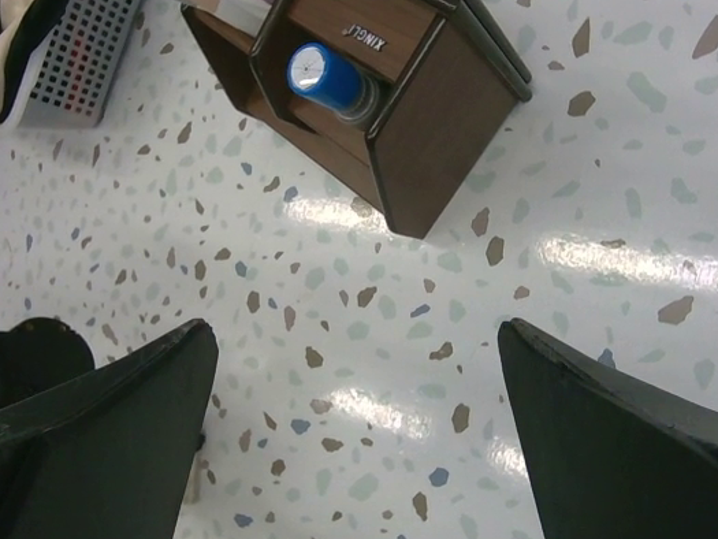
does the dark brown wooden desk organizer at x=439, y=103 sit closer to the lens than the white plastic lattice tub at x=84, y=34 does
yes

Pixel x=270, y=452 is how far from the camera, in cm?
45.3 cm

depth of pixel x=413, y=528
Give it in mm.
390 mm

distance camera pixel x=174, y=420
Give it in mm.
117 mm

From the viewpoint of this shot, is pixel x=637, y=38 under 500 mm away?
yes

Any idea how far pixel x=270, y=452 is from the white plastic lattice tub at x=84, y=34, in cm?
43.9 cm

